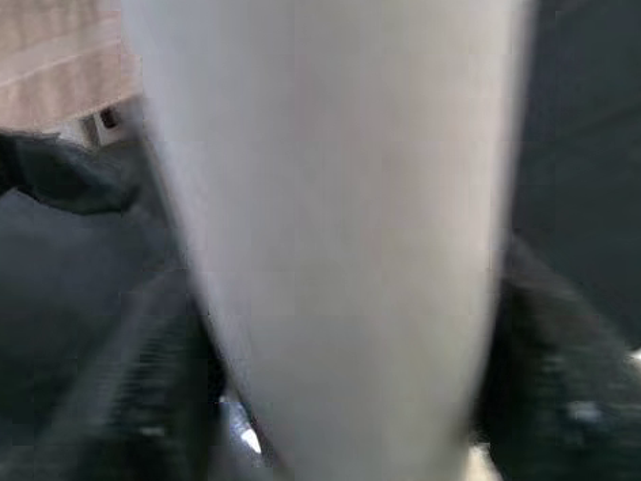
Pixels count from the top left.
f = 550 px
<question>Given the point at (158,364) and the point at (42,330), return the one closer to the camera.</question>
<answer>The point at (158,364).</answer>
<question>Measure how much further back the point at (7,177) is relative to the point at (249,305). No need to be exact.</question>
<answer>Roughly 6 inches.</answer>
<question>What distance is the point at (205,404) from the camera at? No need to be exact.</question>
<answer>Roughly 3 inches.</answer>
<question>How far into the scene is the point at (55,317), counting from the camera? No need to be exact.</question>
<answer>Roughly 11 inches.</answer>
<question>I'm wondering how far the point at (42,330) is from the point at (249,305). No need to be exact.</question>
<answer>Roughly 10 inches.</answer>
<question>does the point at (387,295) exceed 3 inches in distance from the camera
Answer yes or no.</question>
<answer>No.</answer>
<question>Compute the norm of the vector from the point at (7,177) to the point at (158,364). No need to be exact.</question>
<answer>Roughly 8 inches.</answer>
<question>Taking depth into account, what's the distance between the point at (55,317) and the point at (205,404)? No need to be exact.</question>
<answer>Roughly 9 inches.</answer>
